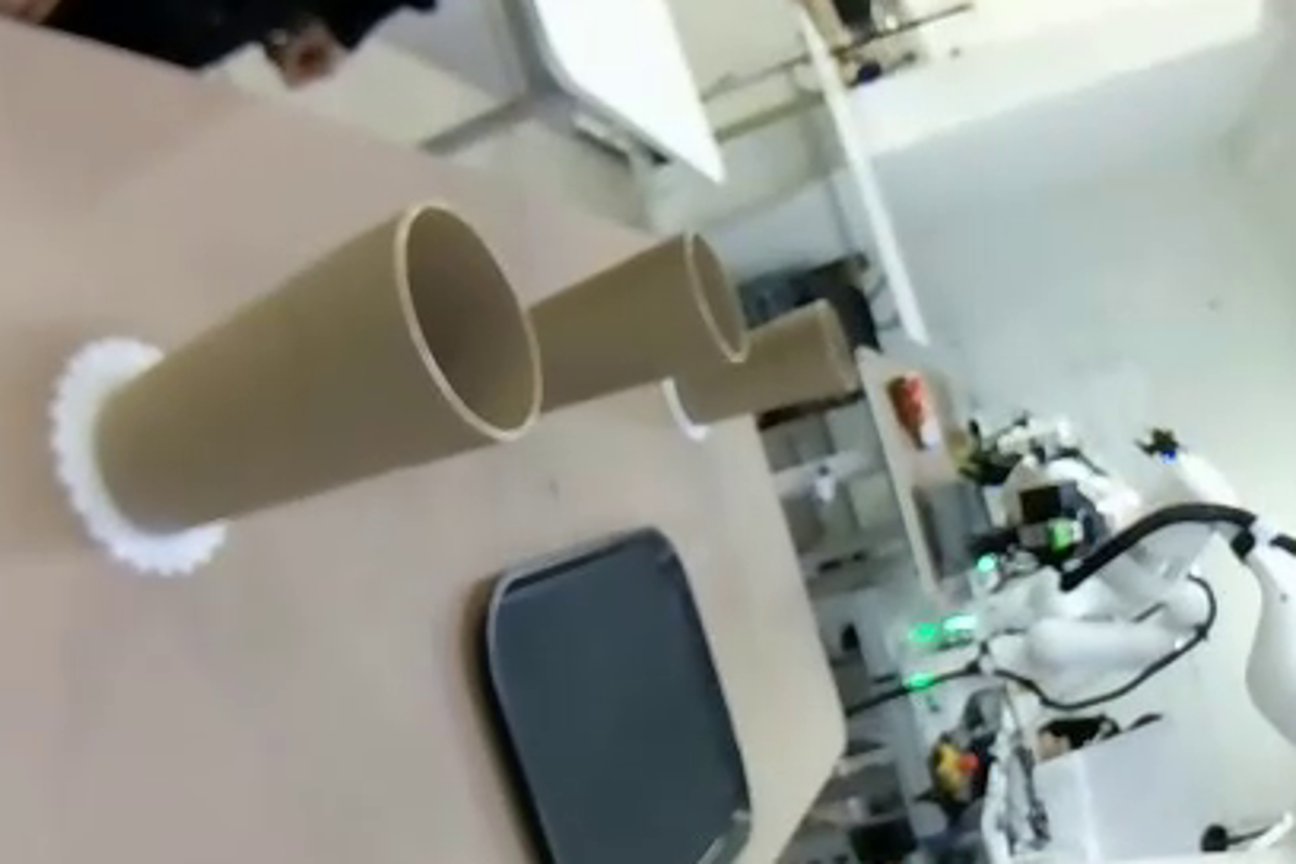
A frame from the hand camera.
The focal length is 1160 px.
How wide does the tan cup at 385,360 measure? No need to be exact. 0.07 metres
